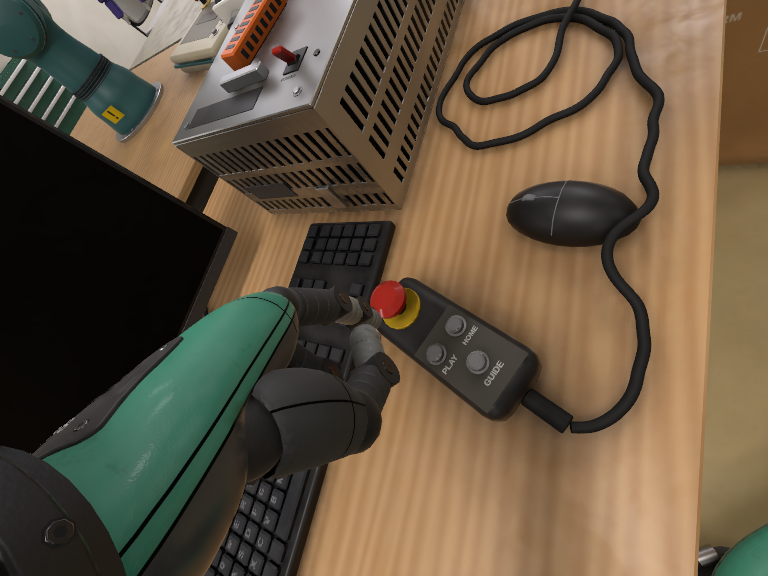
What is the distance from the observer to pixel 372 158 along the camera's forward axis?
0.39 meters

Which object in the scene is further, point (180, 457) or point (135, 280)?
point (135, 280)

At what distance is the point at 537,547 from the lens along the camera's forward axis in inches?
10.31

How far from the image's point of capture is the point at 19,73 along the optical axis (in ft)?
10.04

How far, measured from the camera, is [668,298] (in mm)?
277

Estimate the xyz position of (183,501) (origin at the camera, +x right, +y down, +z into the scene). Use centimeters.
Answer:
(-3.7, 3.9, 6.6)

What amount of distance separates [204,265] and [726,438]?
3.523 feet

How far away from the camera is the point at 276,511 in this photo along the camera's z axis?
0.36 metres

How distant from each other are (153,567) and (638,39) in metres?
0.53

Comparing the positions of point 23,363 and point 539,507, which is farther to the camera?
point 23,363

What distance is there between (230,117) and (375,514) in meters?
0.43

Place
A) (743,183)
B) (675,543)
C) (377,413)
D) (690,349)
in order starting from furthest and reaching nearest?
(743,183), (690,349), (675,543), (377,413)

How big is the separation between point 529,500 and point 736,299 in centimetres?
91.8

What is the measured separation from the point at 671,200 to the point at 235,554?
20.78 inches

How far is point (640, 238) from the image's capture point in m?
0.30

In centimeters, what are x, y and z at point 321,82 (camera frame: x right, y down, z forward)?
(-5.6, -18.5, 32.2)

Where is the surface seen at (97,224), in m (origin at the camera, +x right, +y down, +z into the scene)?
(-0.315, -0.070, 0.393)

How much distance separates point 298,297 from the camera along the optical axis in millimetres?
147

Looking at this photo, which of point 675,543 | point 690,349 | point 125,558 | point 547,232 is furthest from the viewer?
point 547,232

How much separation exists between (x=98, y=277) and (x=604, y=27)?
2.031ft

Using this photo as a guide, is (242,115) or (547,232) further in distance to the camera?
(242,115)

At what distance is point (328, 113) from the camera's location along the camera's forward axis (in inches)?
13.04

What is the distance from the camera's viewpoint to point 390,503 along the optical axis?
0.33m
